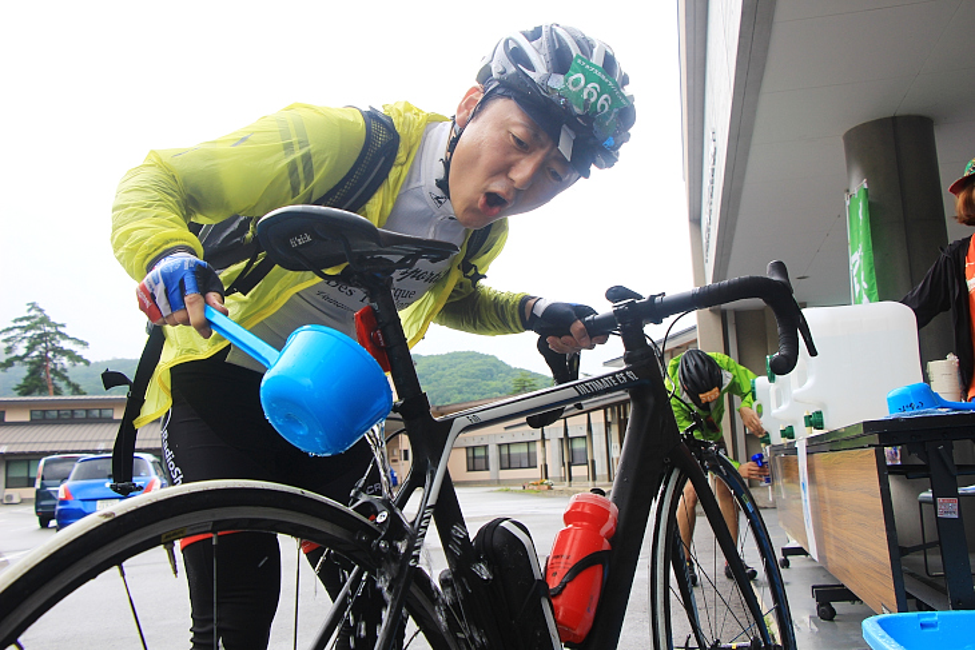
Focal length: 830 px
> Could you tell me the width of the yellow rain jacket?
570 mm
> How long would a straight line from the blue cycling glove located at (x=175, y=284) to the yellow rain jacket located at (x=269, y=186) be?
265 mm
> If I'm looking through this camera, how far away is the yellow rain jacket?
1202 mm
